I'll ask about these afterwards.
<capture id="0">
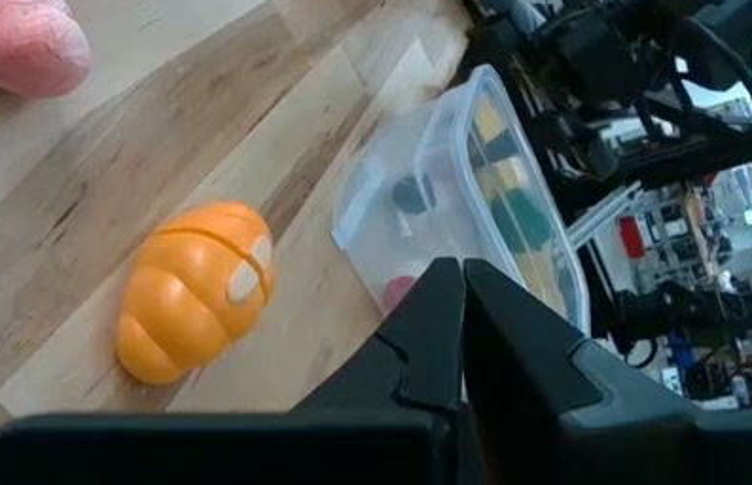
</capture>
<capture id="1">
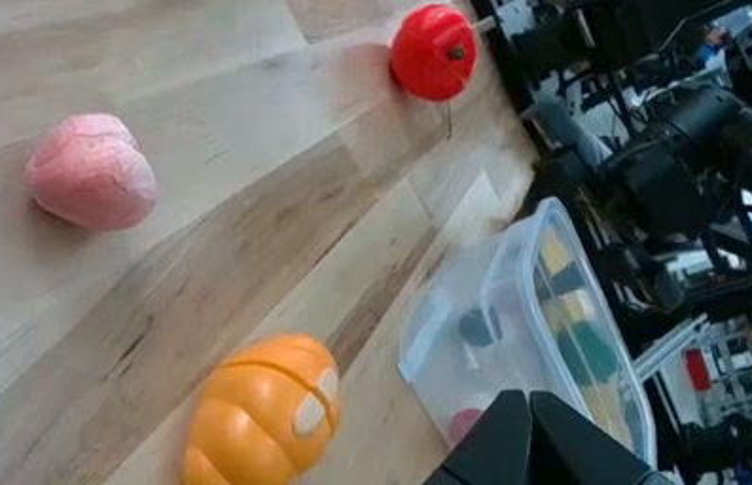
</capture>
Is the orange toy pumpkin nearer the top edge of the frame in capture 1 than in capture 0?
no
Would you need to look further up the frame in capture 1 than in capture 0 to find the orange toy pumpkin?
no
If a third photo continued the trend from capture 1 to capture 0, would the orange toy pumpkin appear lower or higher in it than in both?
higher
